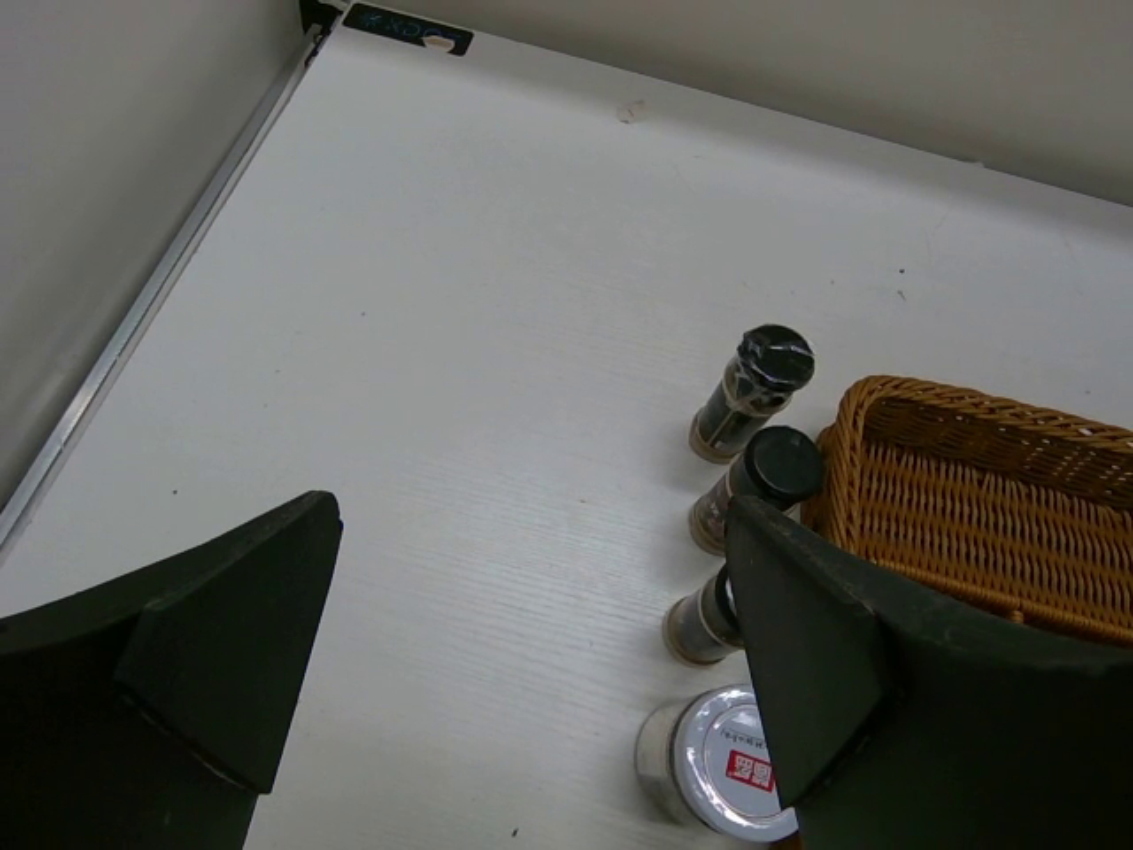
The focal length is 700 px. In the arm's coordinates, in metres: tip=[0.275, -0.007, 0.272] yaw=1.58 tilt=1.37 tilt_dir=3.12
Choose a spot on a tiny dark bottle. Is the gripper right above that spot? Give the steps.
Tiny dark bottle: at (769, 370)
Where the gripper would land: (478, 680)
Error right in the picture ≈ 0.138 m
Error up in the picture ≈ 0.142 m
Picture right, in the arm's axes = (cos(yaw), sin(yaw)) = (cos(1.58), sin(1.58)) = (-0.009, 1.000)
Picture up, in the arm's axes = (-sin(yaw), cos(yaw)) = (-1.000, -0.009)
Move = error right × picture right + error up × picture up = 0.138 × (-0.009, 1.000) + 0.142 × (-1.000, -0.009) = (-0.143, 0.137) m
New position = tip + move = (0.275, -0.007) + (-0.143, 0.137) = (0.132, 0.130) m
Distance to move = √((-0.143)² + 0.137²) = 0.198 m
Lined up (within 0.02 m)? 0.198 ≥ 0.02, so no
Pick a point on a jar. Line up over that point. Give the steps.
Jar: at (705, 771)
Where the gripper would land: (478, 680)
Error right in the picture ≈ 0.092 m
Error up in the picture ≈ -0.047 m
Picture right, in the arm's axes = (cos(yaw), sin(yaw)) = (cos(1.58), sin(1.58)) = (-0.009, 1.000)
Picture up, in the arm's axes = (-sin(yaw), cos(yaw)) = (-1.000, -0.009)
Move = error right × picture right + error up × picture up = 0.092 × (-0.009, 1.000) + (-0.047) × (-1.000, -0.009) = (0.046, 0.092) m
New position = tip + move = (0.275, -0.007) + (0.046, 0.092) = (0.321, 0.085) m
Distance to move = √(0.046² + 0.092²) = 0.103 m
Lined up before the move (within 0.02 m)? 0.103 ≥ 0.02, so no
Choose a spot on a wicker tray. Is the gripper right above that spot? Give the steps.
Wicker tray: at (994, 500)
Where the gripper would land: (478, 680)
Error right in the picture ≈ 0.329 m
Error up in the picture ≈ 0.116 m
Picture right, in the arm's axes = (cos(yaw), sin(yaw)) = (cos(1.58), sin(1.58)) = (-0.009, 1.000)
Picture up, in the arm's axes = (-sin(yaw), cos(yaw)) = (-1.000, -0.009)
Move = error right × picture right + error up × picture up = 0.329 × (-0.009, 1.000) + 0.116 × (-1.000, -0.009) = (-0.119, 0.328) m
New position = tip + move = (0.275, -0.007) + (-0.119, 0.328) = (0.156, 0.321) m
Distance to move = √((-0.119)² + 0.328²) = 0.349 m
Lined up (within 0.02 m)? 0.349 ≥ 0.02, so no
